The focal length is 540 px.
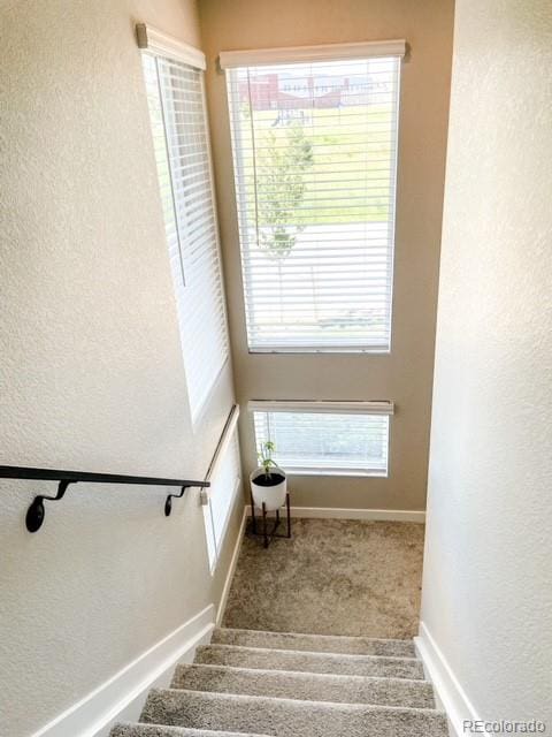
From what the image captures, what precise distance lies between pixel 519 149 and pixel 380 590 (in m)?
2.94

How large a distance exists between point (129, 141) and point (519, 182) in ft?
4.08

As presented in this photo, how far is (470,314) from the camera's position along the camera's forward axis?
1.58 m

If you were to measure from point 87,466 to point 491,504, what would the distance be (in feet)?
3.70

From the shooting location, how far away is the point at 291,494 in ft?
13.2

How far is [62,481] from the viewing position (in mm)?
1253

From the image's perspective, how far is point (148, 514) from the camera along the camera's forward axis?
2.01 metres

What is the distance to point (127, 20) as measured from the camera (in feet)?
5.90

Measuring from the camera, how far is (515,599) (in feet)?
4.44

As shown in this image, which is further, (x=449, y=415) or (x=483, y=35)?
(x=449, y=415)

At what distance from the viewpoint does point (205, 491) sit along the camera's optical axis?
9.07ft

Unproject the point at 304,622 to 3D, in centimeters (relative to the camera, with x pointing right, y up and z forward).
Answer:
(17, -152, 324)

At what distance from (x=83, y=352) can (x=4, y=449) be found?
0.41 m

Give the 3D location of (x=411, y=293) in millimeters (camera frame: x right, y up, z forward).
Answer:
(818, 456, 3271)

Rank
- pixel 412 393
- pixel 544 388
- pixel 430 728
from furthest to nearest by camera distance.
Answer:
pixel 412 393, pixel 430 728, pixel 544 388

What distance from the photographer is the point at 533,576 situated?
124cm

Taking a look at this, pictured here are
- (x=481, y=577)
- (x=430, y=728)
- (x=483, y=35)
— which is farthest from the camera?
(x=430, y=728)

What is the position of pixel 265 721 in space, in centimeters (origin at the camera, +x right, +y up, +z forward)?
(-4, -129, 198)

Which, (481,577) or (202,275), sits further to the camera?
(202,275)

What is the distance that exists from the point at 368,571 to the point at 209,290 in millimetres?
2105

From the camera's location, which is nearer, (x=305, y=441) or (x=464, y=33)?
(x=464, y=33)

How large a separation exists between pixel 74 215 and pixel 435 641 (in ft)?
7.13

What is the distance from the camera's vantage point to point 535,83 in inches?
43.4
